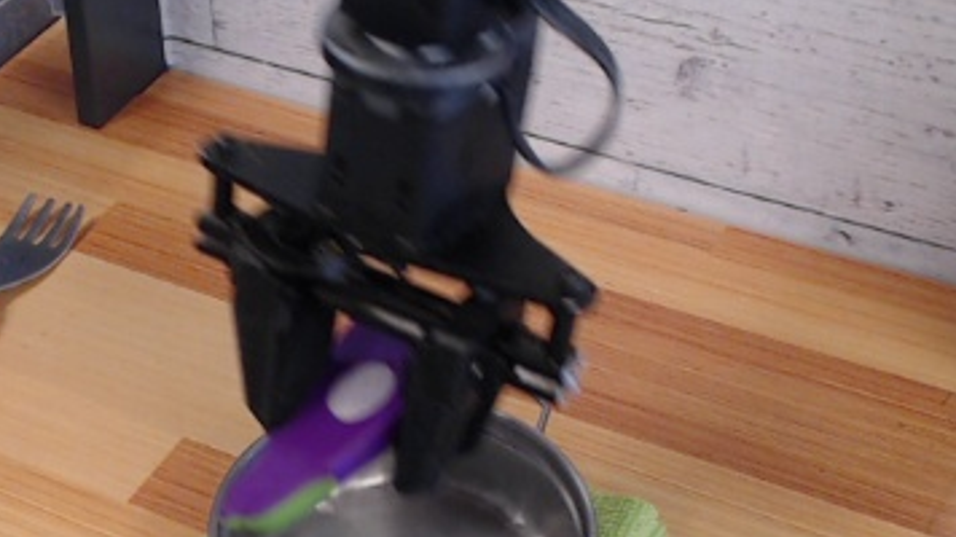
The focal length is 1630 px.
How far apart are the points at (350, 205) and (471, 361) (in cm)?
4.4
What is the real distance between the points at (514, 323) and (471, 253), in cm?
2.1
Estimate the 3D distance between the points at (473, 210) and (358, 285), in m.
0.032
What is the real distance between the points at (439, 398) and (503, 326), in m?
0.022
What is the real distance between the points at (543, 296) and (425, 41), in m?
0.061
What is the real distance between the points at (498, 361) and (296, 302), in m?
0.054
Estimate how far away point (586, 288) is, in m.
0.359
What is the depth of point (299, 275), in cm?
39.0
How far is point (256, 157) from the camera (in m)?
0.387
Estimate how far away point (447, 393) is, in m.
0.372
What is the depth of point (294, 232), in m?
0.387
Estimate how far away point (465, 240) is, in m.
0.369
